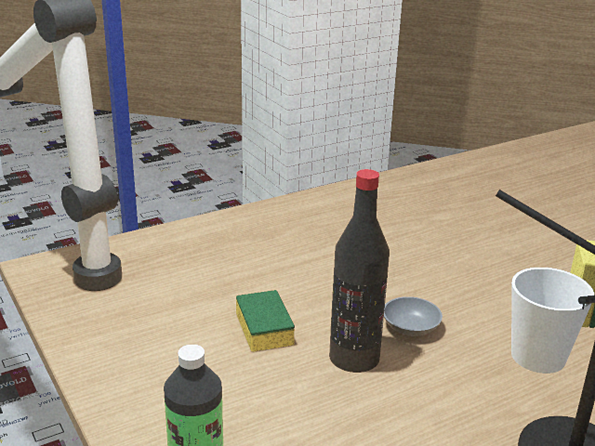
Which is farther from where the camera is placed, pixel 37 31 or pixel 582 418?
pixel 37 31

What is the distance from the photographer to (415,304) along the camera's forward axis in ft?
4.200

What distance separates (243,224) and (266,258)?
5.45 inches

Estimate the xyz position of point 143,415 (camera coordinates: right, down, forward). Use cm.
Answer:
(-20.7, 25.9, 106.1)

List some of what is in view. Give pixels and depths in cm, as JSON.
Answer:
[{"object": "bowl", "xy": [412, 316], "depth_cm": 127.4}, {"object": "cup", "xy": [543, 325], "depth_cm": 84.2}]

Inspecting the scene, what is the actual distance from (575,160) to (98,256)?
3.779 feet

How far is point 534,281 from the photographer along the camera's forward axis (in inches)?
35.53

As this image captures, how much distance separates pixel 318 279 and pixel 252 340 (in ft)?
0.773

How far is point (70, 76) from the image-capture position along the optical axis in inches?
46.02

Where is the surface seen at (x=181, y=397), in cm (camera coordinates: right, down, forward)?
(-13.4, 20.2, 91.5)

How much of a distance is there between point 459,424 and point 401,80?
106.17 inches

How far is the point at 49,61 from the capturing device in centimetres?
394.8

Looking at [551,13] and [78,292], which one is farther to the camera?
[551,13]

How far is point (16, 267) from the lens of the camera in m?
1.385

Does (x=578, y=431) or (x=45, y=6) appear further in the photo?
(x=45, y=6)

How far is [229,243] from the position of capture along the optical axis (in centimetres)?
147.5

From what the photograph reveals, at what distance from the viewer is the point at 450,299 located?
1.328m

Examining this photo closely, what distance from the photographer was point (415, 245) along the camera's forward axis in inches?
58.53
